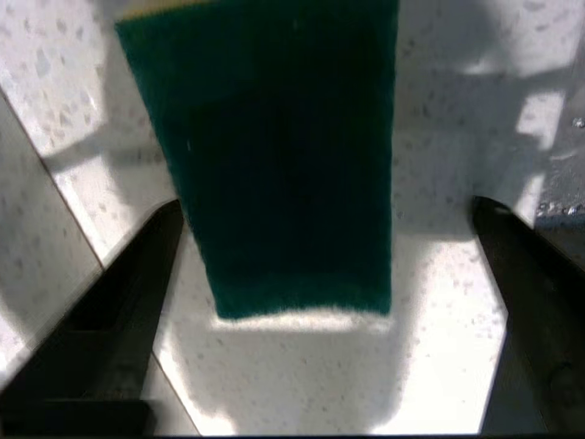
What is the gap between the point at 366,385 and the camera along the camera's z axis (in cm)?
18.8

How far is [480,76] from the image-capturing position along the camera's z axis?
0.102m

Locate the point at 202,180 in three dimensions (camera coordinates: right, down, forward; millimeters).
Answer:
(-23, -10, 103)

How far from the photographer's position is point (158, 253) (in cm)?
10.8

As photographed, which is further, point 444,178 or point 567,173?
point 567,173

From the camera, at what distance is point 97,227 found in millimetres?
137

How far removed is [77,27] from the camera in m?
0.098

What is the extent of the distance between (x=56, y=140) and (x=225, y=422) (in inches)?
6.77

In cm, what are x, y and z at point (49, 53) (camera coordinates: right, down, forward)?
(-6.2, -4.3, 10.2)

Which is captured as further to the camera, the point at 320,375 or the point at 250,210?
the point at 320,375

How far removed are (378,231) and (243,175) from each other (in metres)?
0.040

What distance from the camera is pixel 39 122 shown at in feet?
0.373

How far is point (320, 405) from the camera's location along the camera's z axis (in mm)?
202

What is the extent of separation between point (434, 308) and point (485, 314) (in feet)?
0.068

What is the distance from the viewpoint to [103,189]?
127mm

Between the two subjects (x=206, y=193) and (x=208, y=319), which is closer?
(x=206, y=193)

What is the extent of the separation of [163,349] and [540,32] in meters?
0.179

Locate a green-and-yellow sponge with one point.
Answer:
[281, 158]
